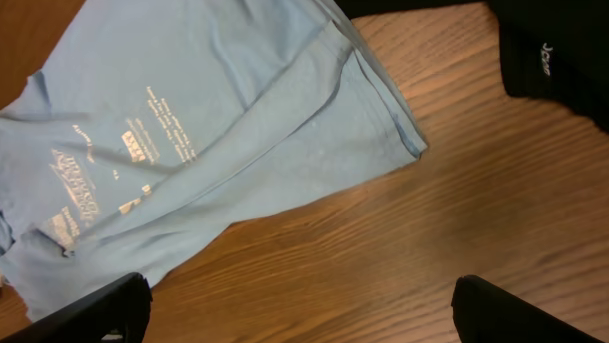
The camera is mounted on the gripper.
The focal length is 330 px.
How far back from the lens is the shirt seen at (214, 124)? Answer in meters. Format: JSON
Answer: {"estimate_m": 0.338}
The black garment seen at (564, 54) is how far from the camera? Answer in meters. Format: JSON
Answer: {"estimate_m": 0.208}
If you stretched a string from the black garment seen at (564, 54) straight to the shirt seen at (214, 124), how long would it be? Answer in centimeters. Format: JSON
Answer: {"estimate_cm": 29.3}
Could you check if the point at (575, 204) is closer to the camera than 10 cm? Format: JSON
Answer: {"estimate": false}
